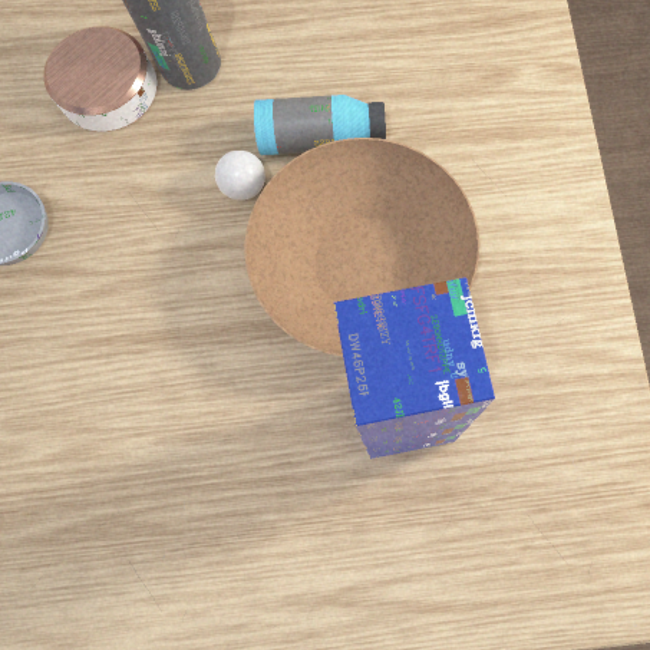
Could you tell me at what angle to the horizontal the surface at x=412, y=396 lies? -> ~0 degrees
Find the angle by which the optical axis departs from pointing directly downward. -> ~15 degrees
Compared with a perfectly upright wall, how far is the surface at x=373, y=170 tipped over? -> ~45 degrees
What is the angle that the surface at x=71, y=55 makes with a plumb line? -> ~90 degrees
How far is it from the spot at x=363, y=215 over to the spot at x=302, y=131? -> ~8 centimetres
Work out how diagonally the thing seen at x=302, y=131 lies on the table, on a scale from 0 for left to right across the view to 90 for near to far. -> ~2 degrees
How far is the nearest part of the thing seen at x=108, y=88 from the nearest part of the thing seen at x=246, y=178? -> ~9 centimetres
